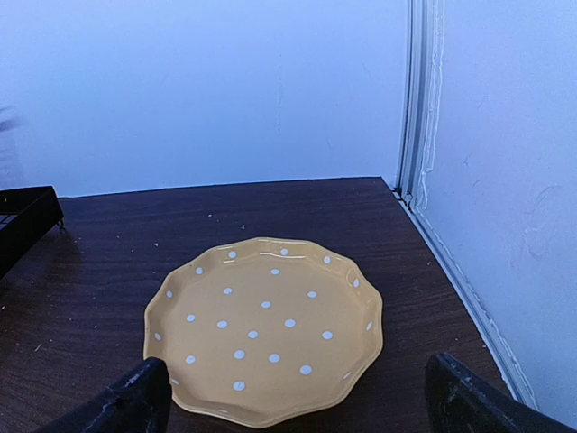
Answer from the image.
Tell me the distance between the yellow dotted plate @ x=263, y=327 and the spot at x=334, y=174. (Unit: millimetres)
324 millimeters
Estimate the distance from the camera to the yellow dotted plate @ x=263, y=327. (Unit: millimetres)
237 millimeters
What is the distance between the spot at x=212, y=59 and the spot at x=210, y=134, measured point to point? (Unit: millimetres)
119 millimeters
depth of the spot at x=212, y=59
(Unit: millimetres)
401 millimeters
